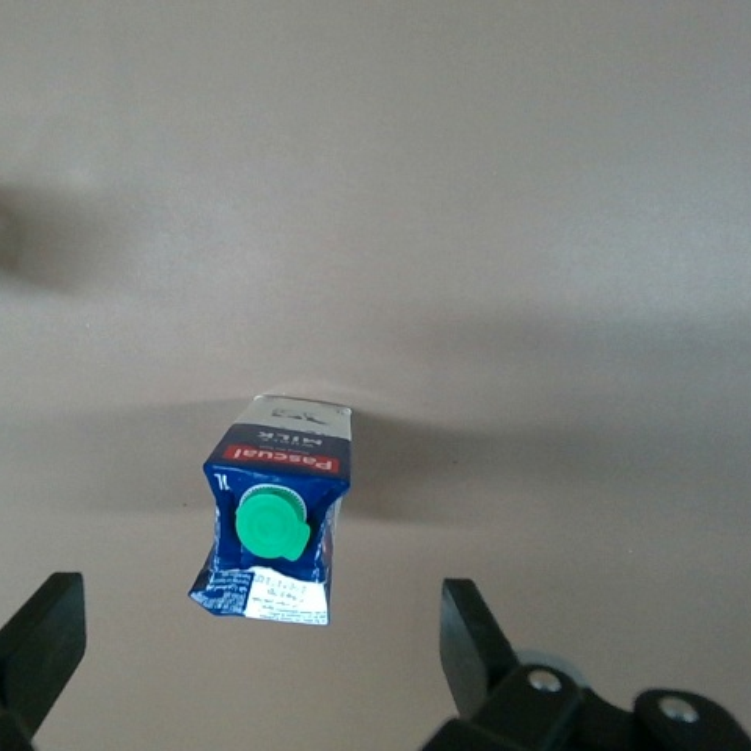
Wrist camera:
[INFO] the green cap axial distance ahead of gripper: 0.113 m.
